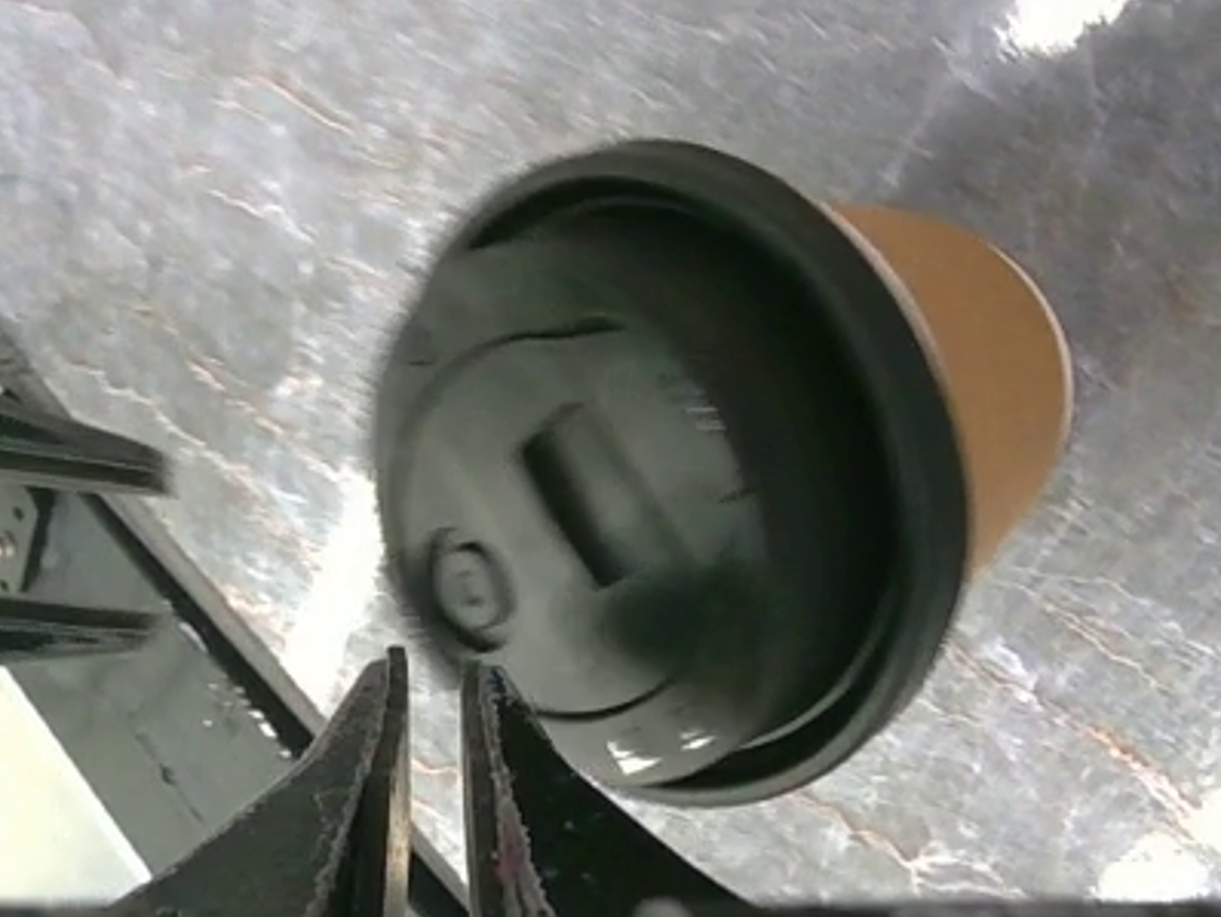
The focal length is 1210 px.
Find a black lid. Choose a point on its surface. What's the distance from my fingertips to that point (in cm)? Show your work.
Where the fingertips would meet: at (435, 689), depth ≈ 14.9 cm
Black lid: at (673, 470), depth ≈ 13.4 cm
Ahead = object depth − fingertip depth = 13.4 − 14.9 = -1.5 cm
Right of the fingertips ≈ 2.7 cm
Down from the fingertips ≈ -2.6 cm
Total distance = √(ahead² + right² + down²) = √((-1.5)² + 2.7² + (-2.6)²) = 4.0 cm
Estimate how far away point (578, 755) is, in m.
0.159
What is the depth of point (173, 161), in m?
0.362
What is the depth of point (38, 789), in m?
0.529
